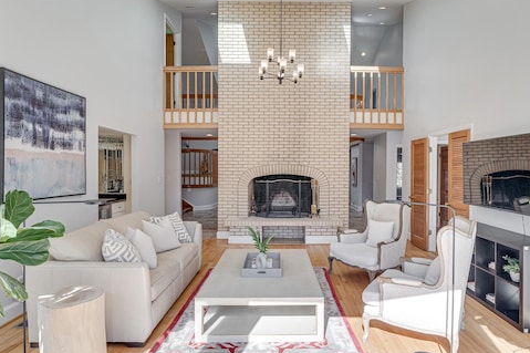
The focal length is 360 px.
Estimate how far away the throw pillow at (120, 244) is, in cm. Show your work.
Edge pixels: (101, 255), (140, 255)
Real size ≈ 33.1 cm
Apparent size = 140 - 101 = 39 px
Distance = focal length · real size / apparent size = 360 · 33.1 / 39 = 305.5 cm
